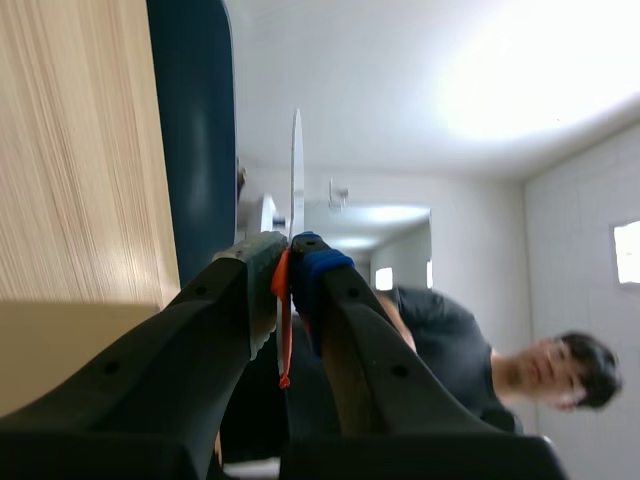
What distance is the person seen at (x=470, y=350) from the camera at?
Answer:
Approximately 104.2 cm.
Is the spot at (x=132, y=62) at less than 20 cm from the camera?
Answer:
no
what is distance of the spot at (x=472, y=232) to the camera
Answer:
269.0 cm, roughly.
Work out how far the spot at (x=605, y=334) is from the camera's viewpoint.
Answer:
Close to 201.0 cm.
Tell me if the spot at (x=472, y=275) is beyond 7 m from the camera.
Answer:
no
